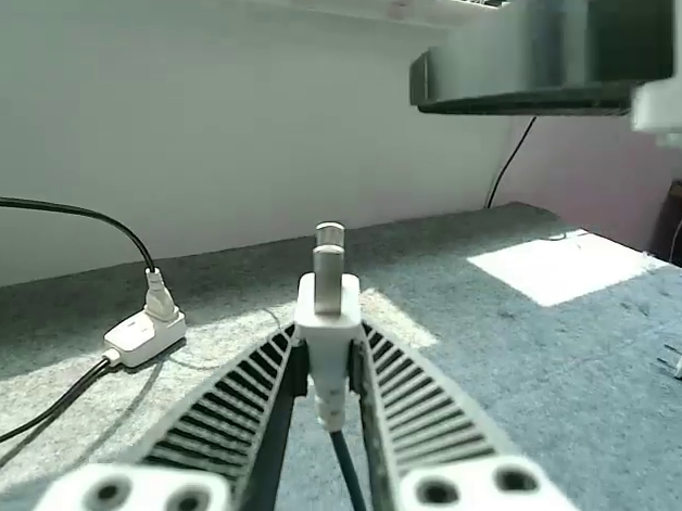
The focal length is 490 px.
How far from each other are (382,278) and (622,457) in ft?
0.80

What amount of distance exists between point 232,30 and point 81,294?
25.5 centimetres

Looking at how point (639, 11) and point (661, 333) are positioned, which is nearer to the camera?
point (639, 11)

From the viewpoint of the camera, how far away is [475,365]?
1.197ft

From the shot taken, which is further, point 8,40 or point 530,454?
point 8,40

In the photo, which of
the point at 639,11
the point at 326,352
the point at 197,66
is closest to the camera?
the point at 639,11

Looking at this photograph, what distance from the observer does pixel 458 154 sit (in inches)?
25.13

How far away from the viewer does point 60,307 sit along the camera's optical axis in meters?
0.38

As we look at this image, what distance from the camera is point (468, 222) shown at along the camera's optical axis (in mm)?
644

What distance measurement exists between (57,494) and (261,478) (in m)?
0.03

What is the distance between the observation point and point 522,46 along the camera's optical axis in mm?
86

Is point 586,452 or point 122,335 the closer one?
point 586,452

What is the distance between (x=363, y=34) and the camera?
1.616ft

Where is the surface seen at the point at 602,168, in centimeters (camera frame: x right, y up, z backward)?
(44.0, 14.6, -83.1)

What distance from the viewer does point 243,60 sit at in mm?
438

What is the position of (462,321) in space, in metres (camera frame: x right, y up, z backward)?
(0.103, -0.057, -0.419)

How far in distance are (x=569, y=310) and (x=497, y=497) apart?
42.8 centimetres

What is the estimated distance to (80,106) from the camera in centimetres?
38.4

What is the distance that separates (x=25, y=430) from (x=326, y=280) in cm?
24.5

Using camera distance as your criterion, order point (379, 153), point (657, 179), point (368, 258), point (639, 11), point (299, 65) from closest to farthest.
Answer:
1. point (639, 11)
2. point (299, 65)
3. point (368, 258)
4. point (379, 153)
5. point (657, 179)

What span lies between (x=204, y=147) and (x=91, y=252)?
13.6 cm

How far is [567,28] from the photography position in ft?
0.26

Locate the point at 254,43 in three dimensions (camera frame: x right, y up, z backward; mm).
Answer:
(-77, 188, -438)
